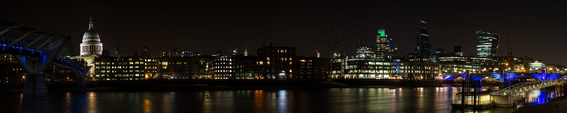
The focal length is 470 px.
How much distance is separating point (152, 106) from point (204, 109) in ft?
33.6

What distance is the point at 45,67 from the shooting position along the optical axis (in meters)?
53.2

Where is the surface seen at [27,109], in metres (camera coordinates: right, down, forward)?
(-27.87, 5.82, 51.06)

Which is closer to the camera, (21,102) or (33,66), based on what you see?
(33,66)

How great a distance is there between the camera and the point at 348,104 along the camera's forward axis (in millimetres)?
78812

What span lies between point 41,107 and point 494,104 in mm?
55196

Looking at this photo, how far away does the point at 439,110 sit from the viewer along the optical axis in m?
65.6

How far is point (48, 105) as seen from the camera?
172 feet

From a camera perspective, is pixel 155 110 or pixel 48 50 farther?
pixel 155 110

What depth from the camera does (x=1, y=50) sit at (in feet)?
146

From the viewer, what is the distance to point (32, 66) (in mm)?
50781

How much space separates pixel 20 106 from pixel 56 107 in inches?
226

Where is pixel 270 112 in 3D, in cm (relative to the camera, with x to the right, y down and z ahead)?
(-178, 788, 6594)

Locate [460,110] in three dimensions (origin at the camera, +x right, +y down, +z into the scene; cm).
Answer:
(2299, 701, 6103)

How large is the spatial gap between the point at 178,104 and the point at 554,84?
2455 inches

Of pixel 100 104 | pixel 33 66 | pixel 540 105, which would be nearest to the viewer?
pixel 33 66

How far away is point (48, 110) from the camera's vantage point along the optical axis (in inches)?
2101

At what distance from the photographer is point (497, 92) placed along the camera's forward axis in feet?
208

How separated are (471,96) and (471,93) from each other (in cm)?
116

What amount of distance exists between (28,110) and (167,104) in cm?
2834

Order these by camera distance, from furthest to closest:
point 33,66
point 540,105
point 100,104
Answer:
point 100,104, point 540,105, point 33,66

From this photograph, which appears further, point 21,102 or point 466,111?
point 21,102

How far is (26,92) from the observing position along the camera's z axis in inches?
1971
